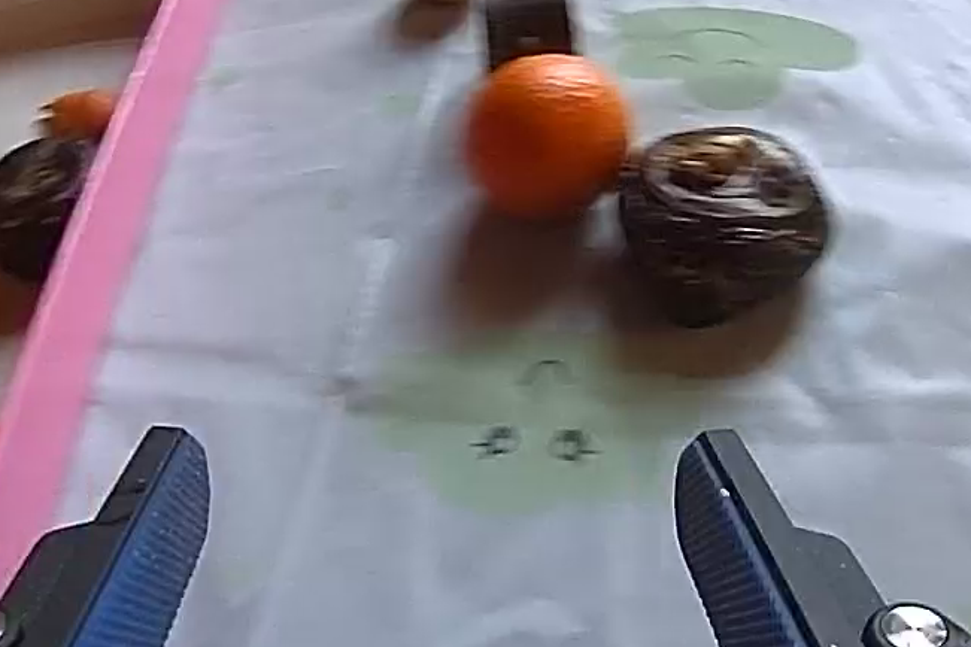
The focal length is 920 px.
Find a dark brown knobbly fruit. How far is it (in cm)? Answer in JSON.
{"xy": [724, 213], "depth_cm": 17.9}
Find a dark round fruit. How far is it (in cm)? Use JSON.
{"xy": [36, 187], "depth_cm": 22.8}
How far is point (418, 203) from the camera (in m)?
0.231
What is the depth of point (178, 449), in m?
0.110
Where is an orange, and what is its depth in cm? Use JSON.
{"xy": [549, 120], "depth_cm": 19.7}
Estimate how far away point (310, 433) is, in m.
0.190
